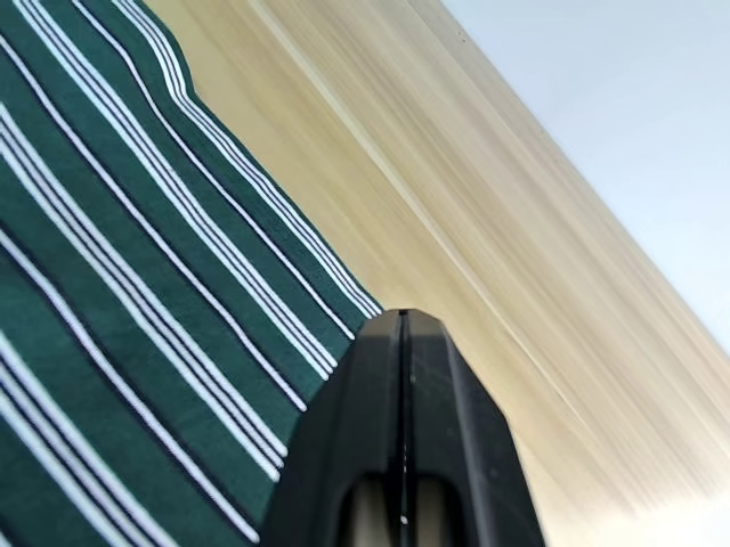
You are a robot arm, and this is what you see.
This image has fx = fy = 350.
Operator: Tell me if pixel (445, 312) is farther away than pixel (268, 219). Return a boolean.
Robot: True
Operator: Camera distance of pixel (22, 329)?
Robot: 101 mm.
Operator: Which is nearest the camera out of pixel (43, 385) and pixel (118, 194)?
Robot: Pixel (43, 385).
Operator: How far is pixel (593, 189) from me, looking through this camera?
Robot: 452 mm.
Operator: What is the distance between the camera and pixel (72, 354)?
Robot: 106 mm.
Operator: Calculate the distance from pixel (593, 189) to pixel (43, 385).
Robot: 546 mm.
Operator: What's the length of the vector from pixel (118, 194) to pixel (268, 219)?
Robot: 65 mm.
